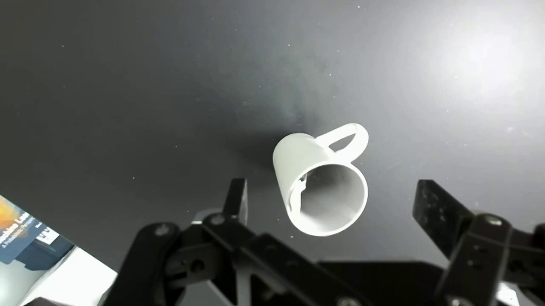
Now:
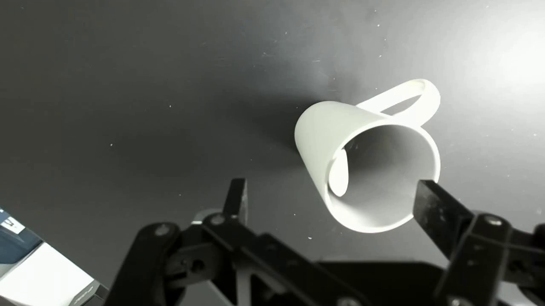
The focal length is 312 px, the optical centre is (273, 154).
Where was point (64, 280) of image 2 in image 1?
[95, 280]
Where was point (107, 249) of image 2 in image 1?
hidden
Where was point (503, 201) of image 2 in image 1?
hidden
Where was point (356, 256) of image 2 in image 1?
[329, 249]
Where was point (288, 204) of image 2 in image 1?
[272, 212]
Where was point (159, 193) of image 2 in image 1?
[171, 210]
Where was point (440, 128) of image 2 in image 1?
[385, 147]
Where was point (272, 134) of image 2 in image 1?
[255, 160]
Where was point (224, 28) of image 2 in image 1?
[212, 87]
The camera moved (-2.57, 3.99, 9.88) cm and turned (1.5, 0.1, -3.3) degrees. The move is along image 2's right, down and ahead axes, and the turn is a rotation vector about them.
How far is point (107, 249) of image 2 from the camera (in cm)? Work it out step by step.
Same point in image 1: hidden, so can't triangulate
Depth: about 34.5 cm
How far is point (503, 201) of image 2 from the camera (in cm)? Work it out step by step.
Same point in image 1: hidden, so can't triangulate
Depth: about 40.4 cm
